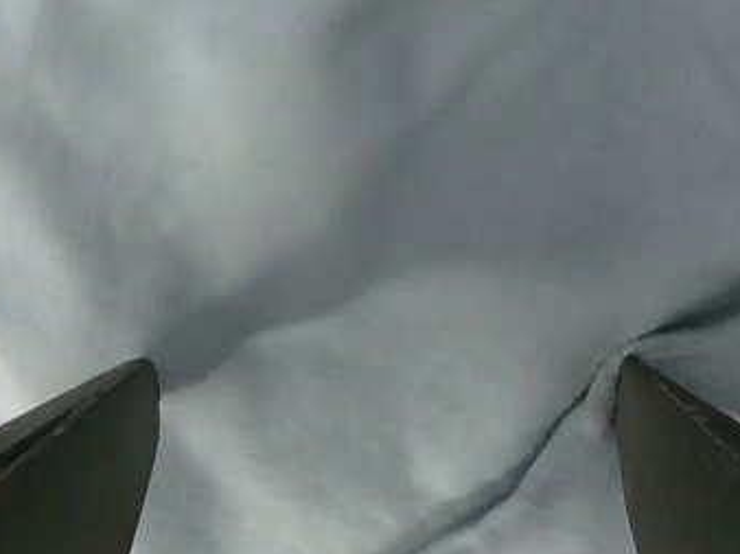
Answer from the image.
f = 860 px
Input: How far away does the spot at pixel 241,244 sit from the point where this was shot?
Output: about 15.8 centimetres
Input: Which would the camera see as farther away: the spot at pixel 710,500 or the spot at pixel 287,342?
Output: the spot at pixel 287,342
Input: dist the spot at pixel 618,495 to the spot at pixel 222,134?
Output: about 9.6 centimetres
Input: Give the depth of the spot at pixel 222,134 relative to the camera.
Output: about 15.1 centimetres
